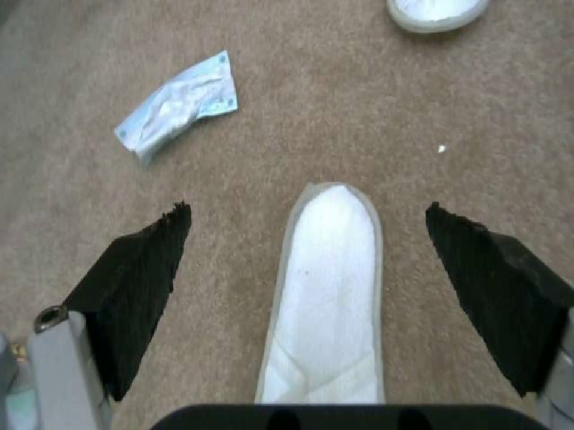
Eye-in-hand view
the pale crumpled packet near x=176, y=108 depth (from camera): 39.0 centimetres
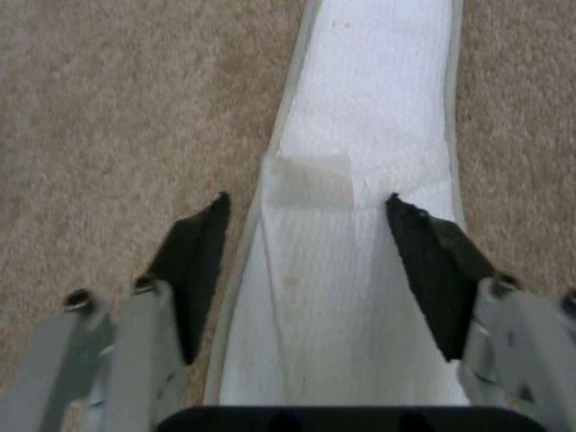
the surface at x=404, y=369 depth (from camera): 12.6 centimetres
